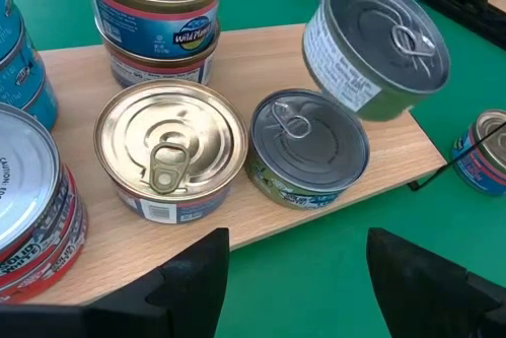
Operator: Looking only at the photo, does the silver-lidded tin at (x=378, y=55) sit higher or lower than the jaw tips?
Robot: higher
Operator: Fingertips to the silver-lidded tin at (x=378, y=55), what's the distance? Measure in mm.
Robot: 119
